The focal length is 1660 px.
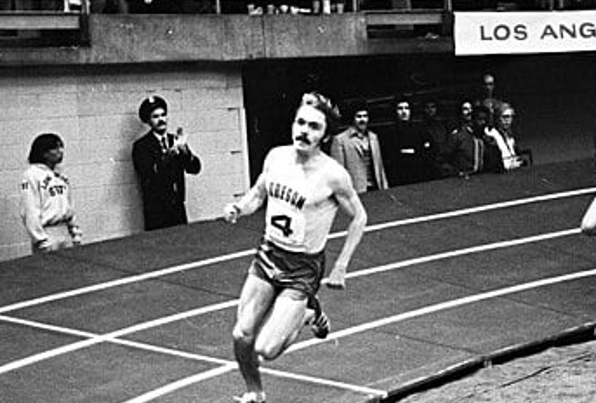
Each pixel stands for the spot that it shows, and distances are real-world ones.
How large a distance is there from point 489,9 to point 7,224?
761 cm

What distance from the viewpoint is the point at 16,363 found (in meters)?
12.8

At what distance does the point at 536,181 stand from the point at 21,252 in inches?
245

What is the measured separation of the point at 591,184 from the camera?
19750 mm

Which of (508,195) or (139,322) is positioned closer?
(139,322)

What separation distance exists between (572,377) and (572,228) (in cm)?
504

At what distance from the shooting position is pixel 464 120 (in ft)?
65.6

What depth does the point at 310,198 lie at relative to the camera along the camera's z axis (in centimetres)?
1169

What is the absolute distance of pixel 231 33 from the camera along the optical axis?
62.0 feet

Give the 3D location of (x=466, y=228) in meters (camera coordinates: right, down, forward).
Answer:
(1.79, 0.29, 17.63)

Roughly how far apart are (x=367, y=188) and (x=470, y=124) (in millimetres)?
1796

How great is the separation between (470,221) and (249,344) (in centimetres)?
670

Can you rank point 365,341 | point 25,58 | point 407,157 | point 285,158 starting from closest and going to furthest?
point 285,158 < point 365,341 < point 25,58 < point 407,157

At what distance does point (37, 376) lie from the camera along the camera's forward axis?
41.1 ft

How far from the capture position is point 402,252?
16.6 m

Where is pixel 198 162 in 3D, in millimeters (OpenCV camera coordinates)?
(-1056, -416, 17755)

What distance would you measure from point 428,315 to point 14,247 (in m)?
5.00

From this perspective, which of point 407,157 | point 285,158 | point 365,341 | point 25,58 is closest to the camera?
point 285,158

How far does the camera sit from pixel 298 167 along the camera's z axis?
1179cm

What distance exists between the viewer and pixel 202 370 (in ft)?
42.6

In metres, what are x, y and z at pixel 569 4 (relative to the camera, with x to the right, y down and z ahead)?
(3.70, -2.69, 22.64)

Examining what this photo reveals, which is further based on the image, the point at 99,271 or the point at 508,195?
the point at 508,195
